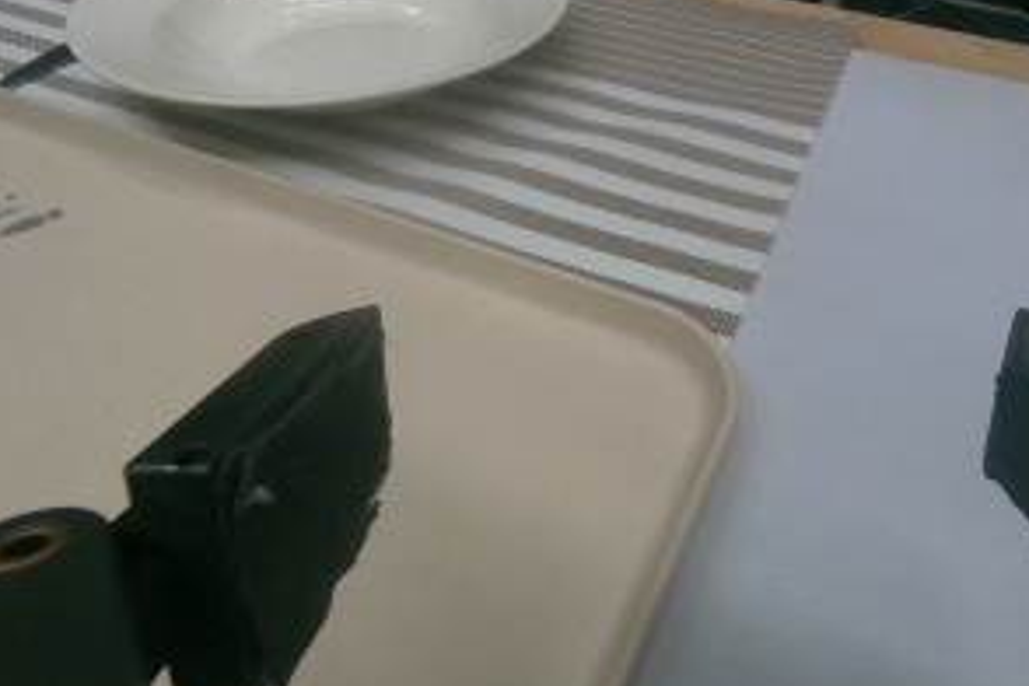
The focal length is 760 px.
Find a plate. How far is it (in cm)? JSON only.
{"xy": [337, 8], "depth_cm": 38.9}
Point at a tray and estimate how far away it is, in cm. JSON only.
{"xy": [85, 288], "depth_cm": 24.4}
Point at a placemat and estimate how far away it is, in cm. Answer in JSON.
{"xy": [603, 159], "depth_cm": 30.9}
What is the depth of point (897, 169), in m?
0.312
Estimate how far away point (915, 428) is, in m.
0.217
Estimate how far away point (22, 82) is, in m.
0.341
